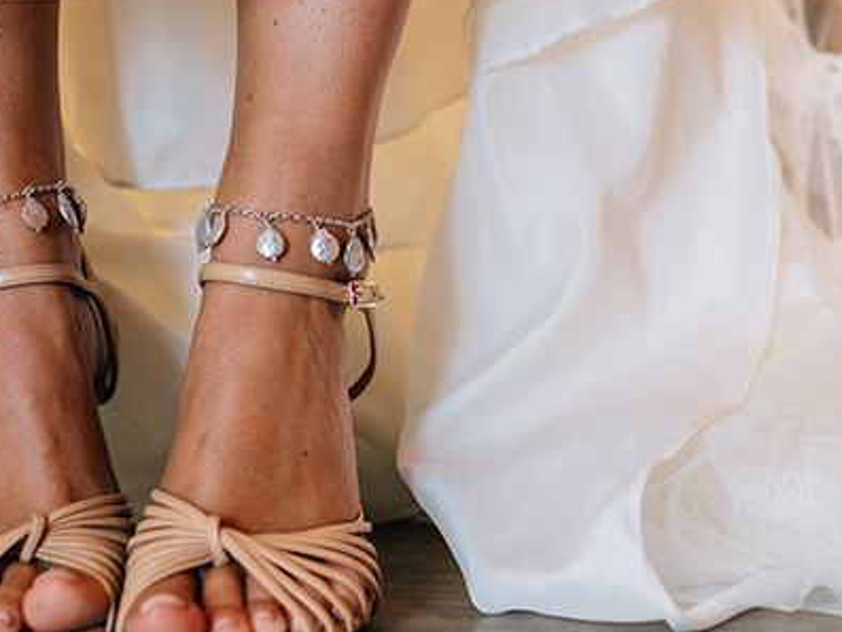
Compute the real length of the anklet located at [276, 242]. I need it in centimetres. 7.7 cm
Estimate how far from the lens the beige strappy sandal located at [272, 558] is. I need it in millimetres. 1026 mm
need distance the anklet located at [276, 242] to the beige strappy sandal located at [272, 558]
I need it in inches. 5.4 in
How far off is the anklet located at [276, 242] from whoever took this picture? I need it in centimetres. 108.3 cm
